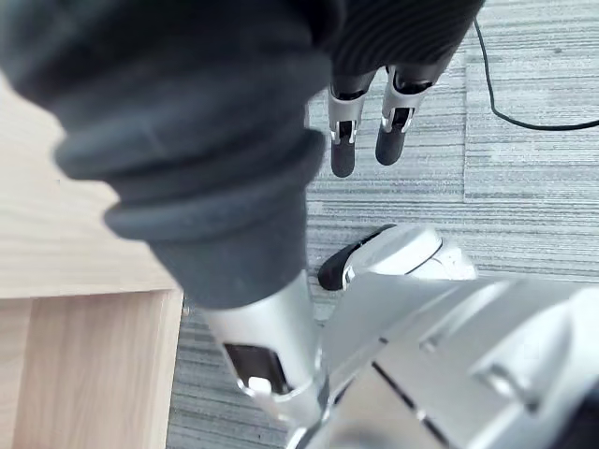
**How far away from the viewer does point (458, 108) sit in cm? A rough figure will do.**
Around 56 cm.

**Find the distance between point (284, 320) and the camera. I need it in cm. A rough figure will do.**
Around 7 cm.

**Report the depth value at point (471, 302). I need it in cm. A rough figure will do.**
Around 11 cm.

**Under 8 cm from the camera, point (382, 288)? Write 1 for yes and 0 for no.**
0

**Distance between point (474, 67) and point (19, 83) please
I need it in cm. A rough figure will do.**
Around 73 cm.

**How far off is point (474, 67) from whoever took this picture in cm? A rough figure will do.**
Around 56 cm.

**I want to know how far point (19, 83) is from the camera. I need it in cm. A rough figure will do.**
Around 4 cm.

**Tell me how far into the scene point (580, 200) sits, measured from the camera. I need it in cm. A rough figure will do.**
Around 49 cm.

